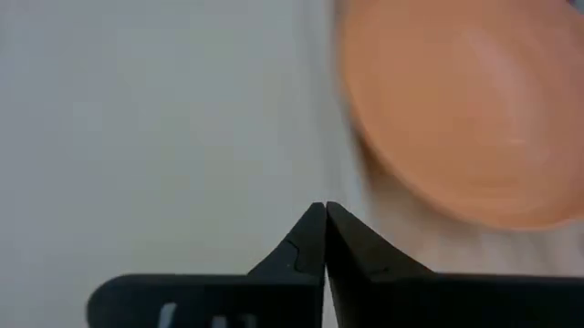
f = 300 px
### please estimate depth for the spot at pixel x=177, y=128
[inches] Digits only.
8.0

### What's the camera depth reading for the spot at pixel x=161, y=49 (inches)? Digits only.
8.6

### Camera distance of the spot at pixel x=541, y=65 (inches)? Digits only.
10.5

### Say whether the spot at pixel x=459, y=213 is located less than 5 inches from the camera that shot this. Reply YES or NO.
NO

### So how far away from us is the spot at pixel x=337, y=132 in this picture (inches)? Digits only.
8.8

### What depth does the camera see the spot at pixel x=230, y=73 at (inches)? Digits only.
8.8

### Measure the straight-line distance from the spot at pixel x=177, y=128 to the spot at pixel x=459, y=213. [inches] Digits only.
8.4

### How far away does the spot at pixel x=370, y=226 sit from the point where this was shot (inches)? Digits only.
8.3

